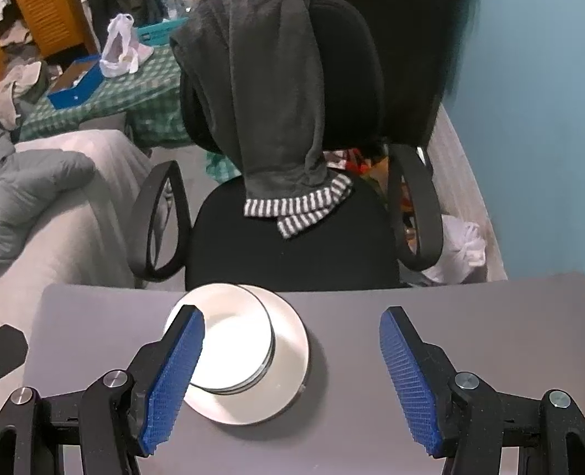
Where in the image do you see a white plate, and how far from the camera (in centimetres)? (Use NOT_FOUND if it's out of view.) (291,356), 35.1 centimetres
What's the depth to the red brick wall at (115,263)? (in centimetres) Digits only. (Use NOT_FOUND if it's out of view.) NOT_FOUND
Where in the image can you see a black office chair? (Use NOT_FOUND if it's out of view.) (293,262)
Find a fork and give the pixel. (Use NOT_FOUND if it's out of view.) NOT_FOUND
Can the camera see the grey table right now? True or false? True
